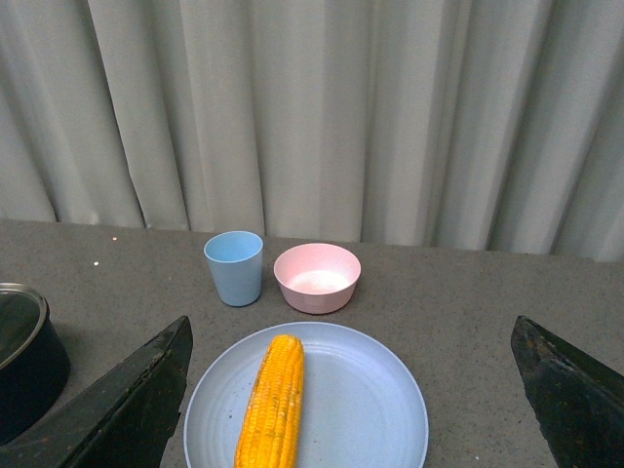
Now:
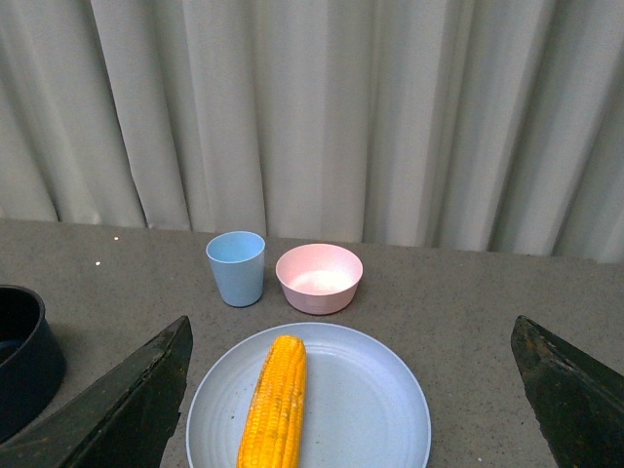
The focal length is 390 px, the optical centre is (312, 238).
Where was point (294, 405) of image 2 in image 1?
[292, 404]
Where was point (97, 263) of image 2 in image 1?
[96, 263]
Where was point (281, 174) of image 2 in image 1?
[279, 173]
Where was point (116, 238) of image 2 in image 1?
[114, 238]
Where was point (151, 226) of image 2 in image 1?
[150, 226]
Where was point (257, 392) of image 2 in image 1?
[255, 391]
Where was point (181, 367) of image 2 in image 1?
on the gripper
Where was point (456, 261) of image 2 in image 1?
[454, 260]
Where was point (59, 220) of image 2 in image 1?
[58, 221]
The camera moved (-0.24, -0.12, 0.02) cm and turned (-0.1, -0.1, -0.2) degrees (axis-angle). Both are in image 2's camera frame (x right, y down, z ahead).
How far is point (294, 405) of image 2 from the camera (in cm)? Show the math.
Same point in image 1: (292, 404)
Lens distortion: small
Corrected for the turn = (292, 404) rotated by (0.1, 0.1, 0.2) degrees = (292, 403)
Parallax in x = 292 − 294 = -2 px, too small to triangulate
Depth ≈ 35.1 cm
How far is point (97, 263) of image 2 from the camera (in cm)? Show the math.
Same point in image 1: (96, 263)
Lens distortion: small
Corrected for the turn = (96, 263) rotated by (0.1, 0.1, 0.2) degrees = (97, 262)
Parallax in y = 262 − 263 = -1 px, too small to triangulate
Depth ≈ 62.7 cm
